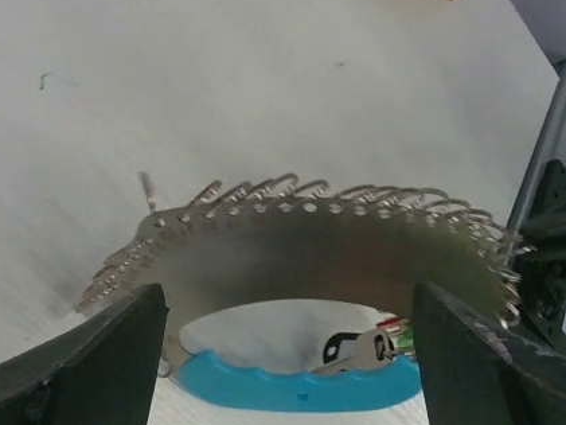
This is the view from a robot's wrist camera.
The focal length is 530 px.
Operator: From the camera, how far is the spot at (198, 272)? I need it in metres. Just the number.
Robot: 0.202
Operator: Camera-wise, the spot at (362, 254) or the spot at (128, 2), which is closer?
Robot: spot at (362, 254)
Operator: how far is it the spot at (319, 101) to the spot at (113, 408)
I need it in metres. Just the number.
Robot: 0.286
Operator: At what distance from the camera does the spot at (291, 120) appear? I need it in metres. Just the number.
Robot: 0.338
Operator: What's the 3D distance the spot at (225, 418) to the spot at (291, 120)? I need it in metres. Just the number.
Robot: 0.183
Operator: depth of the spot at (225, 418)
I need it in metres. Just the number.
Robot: 0.256
